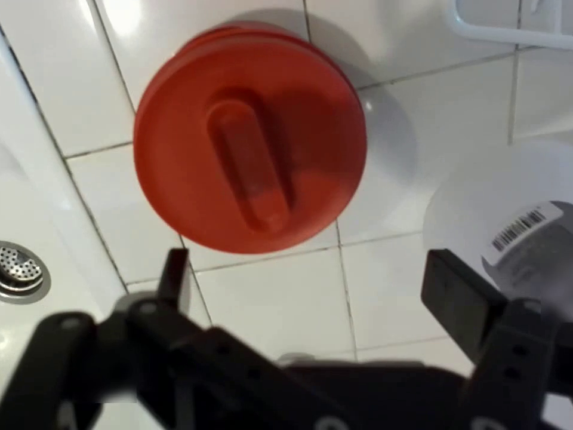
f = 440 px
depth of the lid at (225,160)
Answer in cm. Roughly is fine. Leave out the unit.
20
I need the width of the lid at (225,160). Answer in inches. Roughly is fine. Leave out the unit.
5
